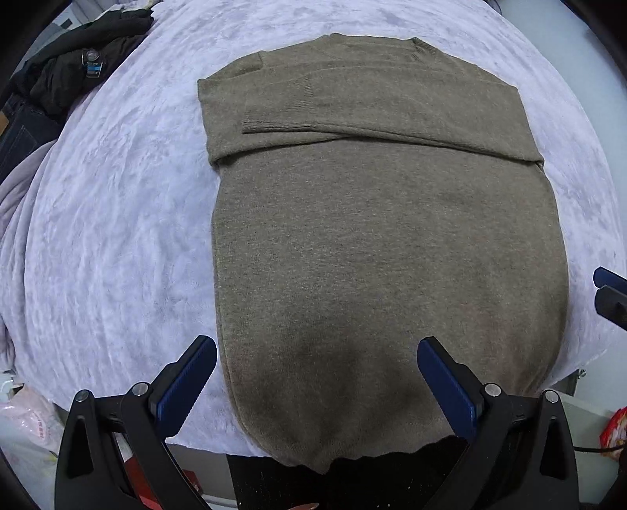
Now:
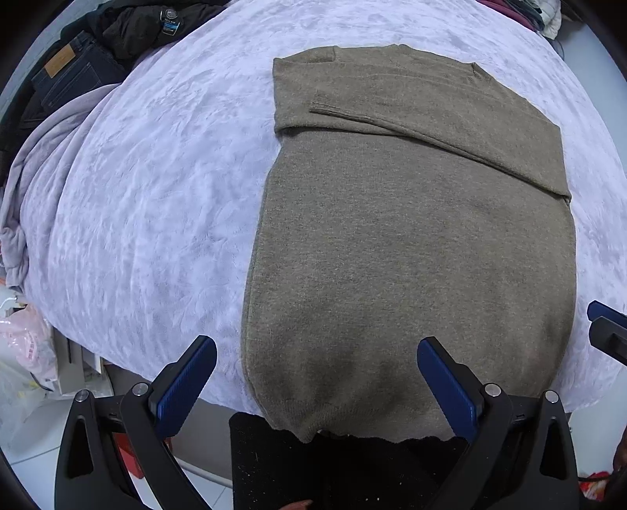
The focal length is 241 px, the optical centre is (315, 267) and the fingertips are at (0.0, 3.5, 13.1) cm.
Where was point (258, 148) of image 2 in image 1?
[197, 187]
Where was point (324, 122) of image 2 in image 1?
[260, 142]
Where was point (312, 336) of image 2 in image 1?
[301, 383]
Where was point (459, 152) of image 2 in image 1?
[417, 141]
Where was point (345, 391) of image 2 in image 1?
[347, 425]
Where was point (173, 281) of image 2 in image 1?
[147, 352]
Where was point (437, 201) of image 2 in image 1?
[404, 204]
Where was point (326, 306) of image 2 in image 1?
[307, 351]
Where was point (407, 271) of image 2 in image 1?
[386, 293]
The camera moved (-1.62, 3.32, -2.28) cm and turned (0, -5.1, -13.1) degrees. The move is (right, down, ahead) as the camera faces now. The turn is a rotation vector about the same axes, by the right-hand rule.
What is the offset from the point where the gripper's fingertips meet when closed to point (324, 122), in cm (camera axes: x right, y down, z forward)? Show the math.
In image 1: (260, 142)
Lens distortion: too large to triangulate
Depth ~ 24.5 cm
Right of the camera ~ 1.0 cm
Down from the camera ~ -16.8 cm
From the fingertips = (right, down, depth) - fingertips = (1.0, -16.8, 24.5) - (0.0, 3.5, 13.1) = (1.0, -20.3, 11.4) cm
If I closed now, would that point be between the fingertips? no
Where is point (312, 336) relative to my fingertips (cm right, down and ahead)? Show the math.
In image 1: (301, 383)
Lens distortion: too large to triangulate
Depth ~ 21.9 cm
Right of the camera ~ -0.3 cm
Down from the camera ~ 6.5 cm
From the fingertips = (right, down, depth) - fingertips = (-0.3, 6.5, 21.9) - (0.0, 3.5, 13.1) = (-0.3, 3.0, 8.8) cm
If I closed now, would that point be between the fingertips? no
